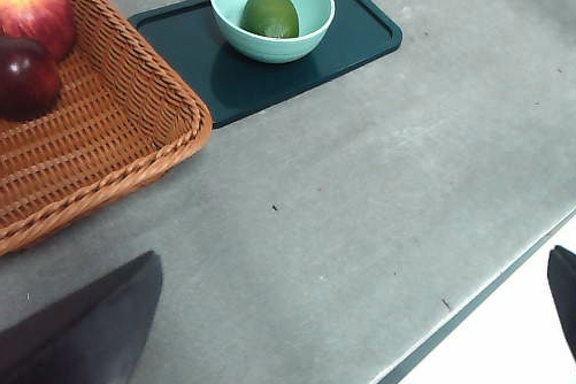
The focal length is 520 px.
Before grasping the red-orange fruit at (27, 12), should you move the gripper right? Answer: no
As viewed from the wrist camera, by how much is the red-orange fruit at (27, 12) above or below the gripper's line? A rough figure will do. Answer: 2 cm up
Relative to the TCP, is the dark red-purple fruit at (15, 78) off to the right? Answer: no
Say how far the tool tip is from the wicker basket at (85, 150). A rough figure will do. Answer: 37 cm
How far past the fingertips, in the pointing direction, is the dark red-purple fruit at (15, 78)? A rough figure will do. Answer: 28 cm
